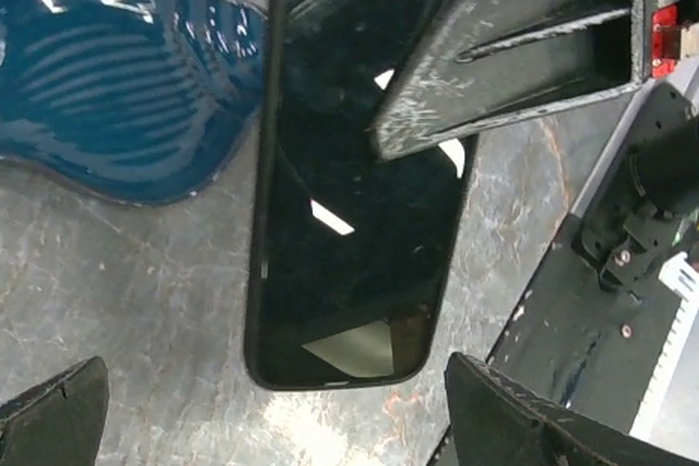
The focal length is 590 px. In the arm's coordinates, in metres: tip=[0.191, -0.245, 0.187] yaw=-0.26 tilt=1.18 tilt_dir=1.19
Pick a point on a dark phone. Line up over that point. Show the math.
Dark phone: at (355, 230)
Going straight down, the gripper lands at: (184, 418)
Error right in the image: about 0.038 m
Error up in the image: about 0.054 m
Image right, in the arm's axes = (cos(yaw), sin(yaw)) = (cos(-0.26), sin(-0.26)) = (0.966, -0.257)
Image up, in the arm's axes = (-sin(yaw), cos(yaw)) = (0.257, 0.966)
Move = error right * image right + error up * image up = 0.038 * (0.966, -0.257) + 0.054 * (0.257, 0.966) = (0.051, 0.042) m
Goal = tip + move = (0.191, -0.245) + (0.051, 0.042) = (0.242, -0.203) m
Distance to move = sqrt(0.051^2 + 0.042^2) = 0.066 m
Already lined up (within 0.02 m)? 0.066 >= 0.02, so no
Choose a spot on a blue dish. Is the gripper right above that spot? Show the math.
Blue dish: at (81, 63)
Going straight down, the gripper lands at: (184, 418)
Error right in the image: about -0.069 m
Error up in the image: about 0.194 m
Image right, in the arm's axes = (cos(yaw), sin(yaw)) = (cos(-0.26), sin(-0.26)) = (0.966, -0.257)
Image up, in the arm's axes = (-sin(yaw), cos(yaw)) = (0.257, 0.966)
Move = error right * image right + error up * image up = -0.069 * (0.966, -0.257) + 0.194 * (0.257, 0.966) = (-0.017, 0.205) m
Goal = tip + move = (0.191, -0.245) + (-0.017, 0.205) = (0.174, -0.040) m
Distance to move = sqrt((-0.017)^2 + 0.205^2) = 0.206 m
Lined up (within 0.02 m)? 0.206 >= 0.02, so no
